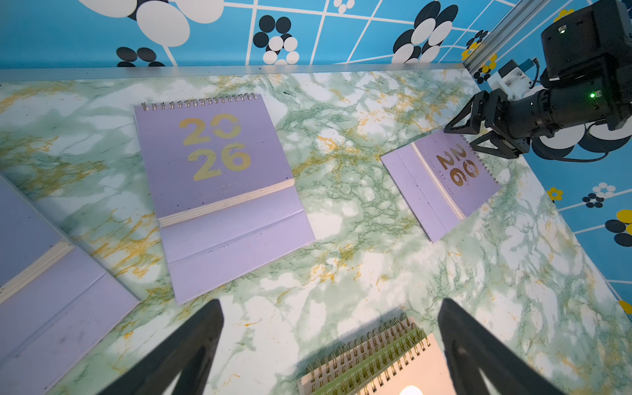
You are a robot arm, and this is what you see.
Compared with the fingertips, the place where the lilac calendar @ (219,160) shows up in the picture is higher.
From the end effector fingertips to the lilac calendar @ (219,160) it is 22.8 cm.
